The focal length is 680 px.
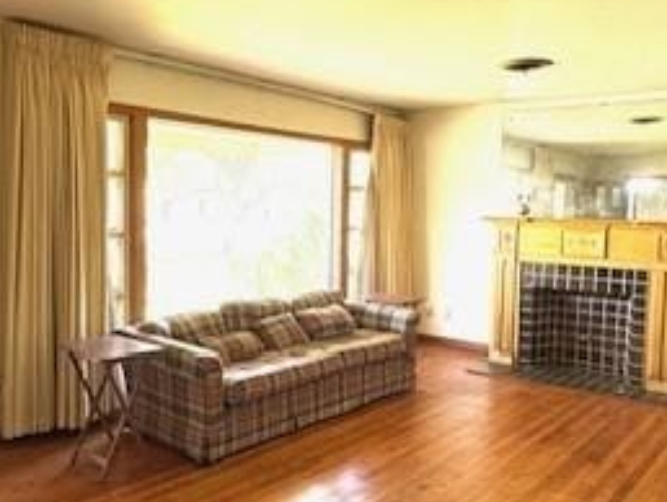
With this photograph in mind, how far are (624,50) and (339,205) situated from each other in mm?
2888

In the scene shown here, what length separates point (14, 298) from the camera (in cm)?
376

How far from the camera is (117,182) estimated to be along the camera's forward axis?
443 centimetres

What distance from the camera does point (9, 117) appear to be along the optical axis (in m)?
3.72

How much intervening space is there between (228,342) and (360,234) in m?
2.62

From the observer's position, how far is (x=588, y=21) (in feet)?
12.1

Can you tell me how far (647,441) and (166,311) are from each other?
3.23 meters

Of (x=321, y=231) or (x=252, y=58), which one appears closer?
(x=252, y=58)

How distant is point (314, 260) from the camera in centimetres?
628

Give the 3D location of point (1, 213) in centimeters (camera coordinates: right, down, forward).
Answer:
(-189, -21, 377)

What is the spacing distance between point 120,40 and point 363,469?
9.55 feet

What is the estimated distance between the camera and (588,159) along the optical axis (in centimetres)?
597

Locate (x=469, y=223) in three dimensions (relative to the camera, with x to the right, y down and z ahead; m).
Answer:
(1.30, -0.26, 6.73)

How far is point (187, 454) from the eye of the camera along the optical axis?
3745mm

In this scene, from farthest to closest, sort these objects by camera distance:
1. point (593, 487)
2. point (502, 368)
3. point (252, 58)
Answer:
point (502, 368) → point (252, 58) → point (593, 487)

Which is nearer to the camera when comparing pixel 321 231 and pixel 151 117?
pixel 151 117

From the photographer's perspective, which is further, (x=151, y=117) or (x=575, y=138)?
(x=575, y=138)

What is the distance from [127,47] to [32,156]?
1.00 meters

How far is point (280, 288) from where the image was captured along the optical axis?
19.3 feet

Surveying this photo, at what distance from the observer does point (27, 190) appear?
12.4ft

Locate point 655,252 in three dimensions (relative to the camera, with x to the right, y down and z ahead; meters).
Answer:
(2.48, 0.01, 5.42)

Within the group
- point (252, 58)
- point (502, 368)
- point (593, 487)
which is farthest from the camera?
point (502, 368)

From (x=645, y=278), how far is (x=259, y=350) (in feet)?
10.4
